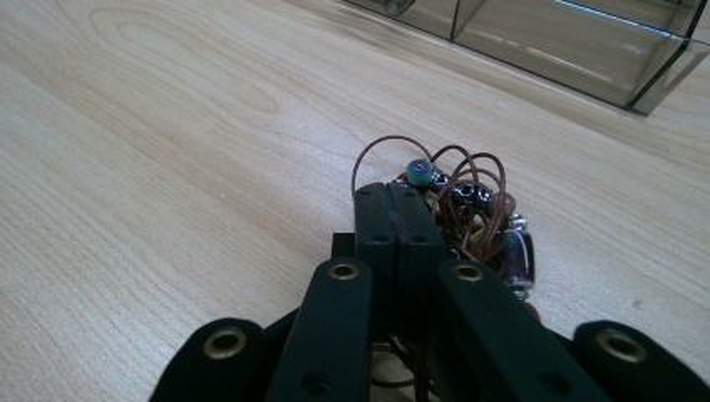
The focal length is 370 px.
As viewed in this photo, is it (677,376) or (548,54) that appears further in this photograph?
(548,54)

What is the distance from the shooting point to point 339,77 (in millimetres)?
150

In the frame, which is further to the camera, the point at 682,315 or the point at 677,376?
the point at 682,315

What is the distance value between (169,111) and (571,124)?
15.5cm

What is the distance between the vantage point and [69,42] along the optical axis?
6.82 inches

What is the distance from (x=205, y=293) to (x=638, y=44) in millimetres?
191

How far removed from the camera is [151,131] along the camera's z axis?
0.467ft

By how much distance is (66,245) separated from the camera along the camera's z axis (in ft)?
0.40

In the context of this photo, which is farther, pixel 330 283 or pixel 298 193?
pixel 298 193

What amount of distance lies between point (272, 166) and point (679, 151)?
0.463ft

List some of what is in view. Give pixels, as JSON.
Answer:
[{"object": "beaded cord", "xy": [468, 201]}]

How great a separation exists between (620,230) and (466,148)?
0.05 meters

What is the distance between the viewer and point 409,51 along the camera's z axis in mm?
155

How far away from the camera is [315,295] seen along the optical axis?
0.07m

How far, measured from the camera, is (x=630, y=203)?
4.57 inches

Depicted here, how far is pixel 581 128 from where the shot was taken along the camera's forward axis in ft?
0.43

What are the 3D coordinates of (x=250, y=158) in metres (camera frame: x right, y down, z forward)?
(-0.038, -0.016, 0.133)

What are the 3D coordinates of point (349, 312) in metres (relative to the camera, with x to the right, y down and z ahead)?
(-0.001, 0.018, 0.060)
